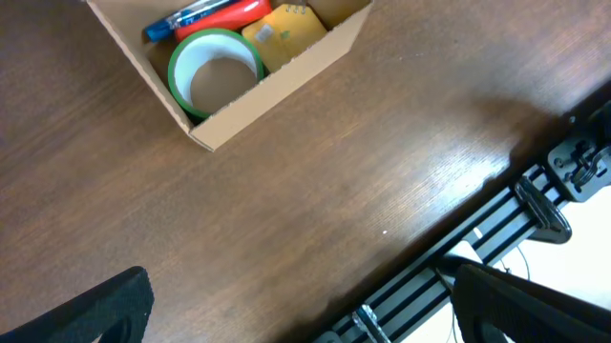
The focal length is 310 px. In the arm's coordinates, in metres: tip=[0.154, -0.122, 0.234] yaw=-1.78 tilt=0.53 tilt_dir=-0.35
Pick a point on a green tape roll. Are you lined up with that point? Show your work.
Green tape roll: pixel (215, 43)
Going straight down, the gripper lands at: (286, 218)
Offset right in the picture ≈ -0.076 m
Offset up in the picture ≈ 0.178 m
Picture right, in the arm's axes = (cos(yaw), sin(yaw)) = (cos(-1.78), sin(-1.78)) = (-0.208, -0.978)
Picture up, in the arm's axes = (-sin(yaw), cos(yaw)) = (0.978, -0.208)
Move = offset right · picture right + offset up · picture up = -0.076 · (-0.208, -0.978) + 0.178 · (0.978, -0.208) = (0.190, 0.037) m
Goal = tip + move = (0.154, -0.122) + (0.190, 0.037) = (0.344, -0.085) m
Length of the move = √(0.190² + 0.037²) = 0.194 m
Lined up (within 0.02 m)? 0.194 ≥ 0.02, so no
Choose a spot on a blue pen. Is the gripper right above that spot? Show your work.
Blue pen: pixel (159, 30)
Going straight down, the gripper lands at: (286, 218)
Offset right in the picture ≈ -0.130 m
Offset up in the picture ≈ 0.188 m
Picture right, in the arm's axes = (cos(yaw), sin(yaw)) = (cos(-1.78), sin(-1.78)) = (-0.208, -0.978)
Picture up, in the arm's axes = (-sin(yaw), cos(yaw)) = (0.978, -0.208)
Move = offset right · picture right + offset up · picture up = -0.130 · (-0.208, -0.978) + 0.188 · (0.978, -0.208) = (0.211, 0.088) m
Goal = tip + move = (0.154, -0.122) + (0.211, 0.088) = (0.365, -0.034) m
Length of the move = √(0.211² + 0.088²) = 0.229 m
Lined up (within 0.02 m)? 0.229 ≥ 0.02, so no
